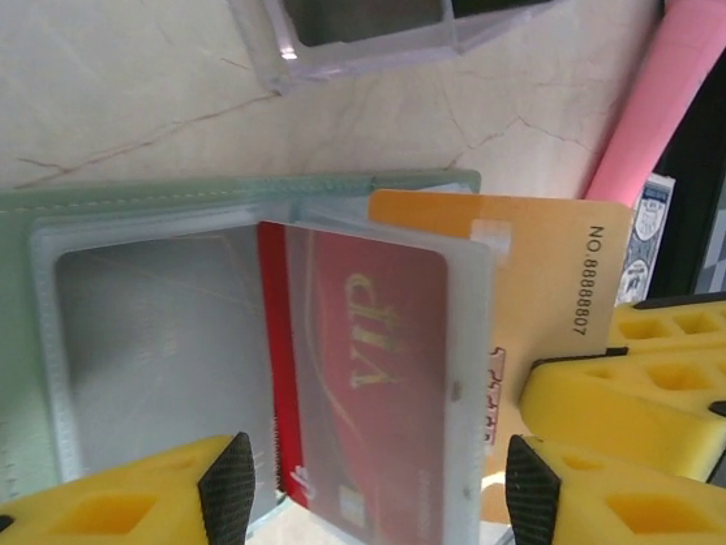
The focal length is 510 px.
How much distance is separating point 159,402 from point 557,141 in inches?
7.91

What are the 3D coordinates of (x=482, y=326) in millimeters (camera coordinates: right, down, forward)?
(22, 10, 92)

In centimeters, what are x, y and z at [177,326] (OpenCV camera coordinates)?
(-4.6, 1.3, 12.7)

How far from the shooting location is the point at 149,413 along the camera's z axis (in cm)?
12.8

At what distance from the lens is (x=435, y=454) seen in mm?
107

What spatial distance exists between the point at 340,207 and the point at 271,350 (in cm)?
4.6

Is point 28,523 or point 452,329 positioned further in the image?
point 452,329

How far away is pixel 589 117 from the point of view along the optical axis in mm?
254

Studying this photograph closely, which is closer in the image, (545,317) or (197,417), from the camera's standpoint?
(545,317)

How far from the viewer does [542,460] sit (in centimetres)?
7.6

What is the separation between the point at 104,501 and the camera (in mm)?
70

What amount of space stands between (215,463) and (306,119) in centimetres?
9.3

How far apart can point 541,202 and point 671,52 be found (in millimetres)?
220

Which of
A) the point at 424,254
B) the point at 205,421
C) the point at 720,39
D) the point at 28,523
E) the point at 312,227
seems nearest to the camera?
the point at 28,523

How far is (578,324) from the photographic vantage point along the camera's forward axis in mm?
111

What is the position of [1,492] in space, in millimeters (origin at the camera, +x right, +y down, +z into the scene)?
(-76, 46, 109)

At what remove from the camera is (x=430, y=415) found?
105 mm

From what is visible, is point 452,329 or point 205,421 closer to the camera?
point 452,329

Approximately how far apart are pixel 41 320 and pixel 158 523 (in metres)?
0.06

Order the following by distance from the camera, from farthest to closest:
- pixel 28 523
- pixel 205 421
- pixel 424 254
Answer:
pixel 205 421
pixel 424 254
pixel 28 523

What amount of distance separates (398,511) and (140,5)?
123 millimetres

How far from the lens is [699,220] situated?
1.050 ft

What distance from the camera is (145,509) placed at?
6.9 centimetres
